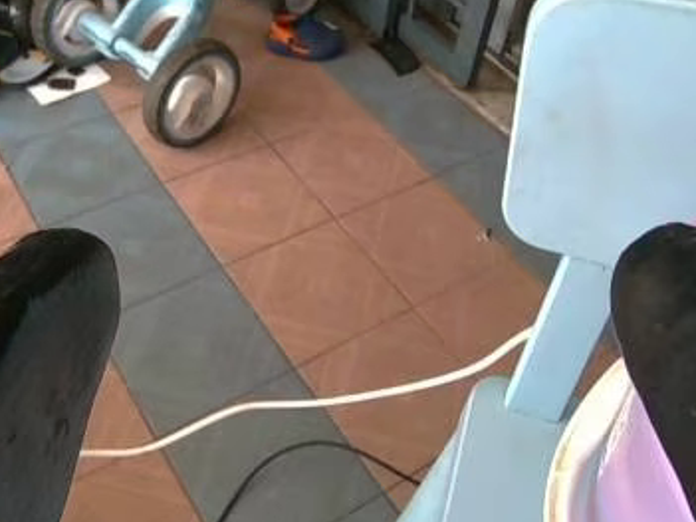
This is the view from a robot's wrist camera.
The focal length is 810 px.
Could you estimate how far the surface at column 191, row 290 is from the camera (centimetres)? About 107.5 centimetres from the camera.
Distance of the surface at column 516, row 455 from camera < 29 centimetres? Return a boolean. false
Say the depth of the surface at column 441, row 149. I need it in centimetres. 128.5 centimetres, roughly.
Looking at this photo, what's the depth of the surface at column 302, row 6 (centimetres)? Estimated at 142.0 centimetres.
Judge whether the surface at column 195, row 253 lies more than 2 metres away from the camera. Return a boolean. false
